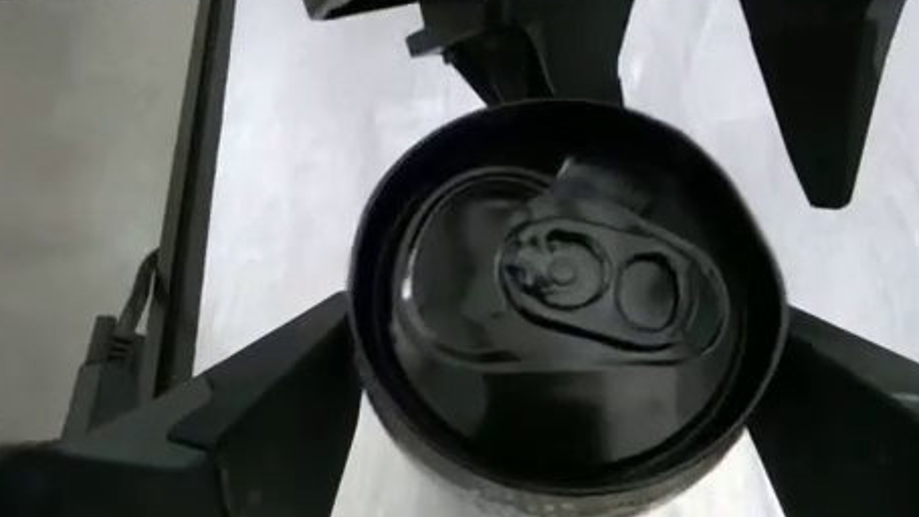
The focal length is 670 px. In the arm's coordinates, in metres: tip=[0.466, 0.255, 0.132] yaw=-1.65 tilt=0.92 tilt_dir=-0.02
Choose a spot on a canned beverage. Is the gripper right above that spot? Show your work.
Canned beverage: at (566, 291)
Where the gripper would land: (547, 335)
Error right in the image ≈ 0.002 m
Error up in the image ≈ -0.003 m
Image right, in the arm's axes = (cos(yaw), sin(yaw)) = (cos(-1.65), sin(-1.65)) = (-0.079, -0.997)
Image up, in the arm's axes = (-sin(yaw), cos(yaw)) = (0.997, -0.079)
Move = error right × image right + error up × image up = 0.002 × (-0.079, -0.997) + (-0.003) × (0.997, -0.079) = (-0.003, -0.002) m
New position = tip + move = (0.466, 0.255) + (-0.003, -0.002) = (0.463, 0.253) m
Length of the move = √((-0.003)² + (-0.002)²) = 0.004 m
Lined up (within 0.02 m)? 0.004 < 0.02, so yes
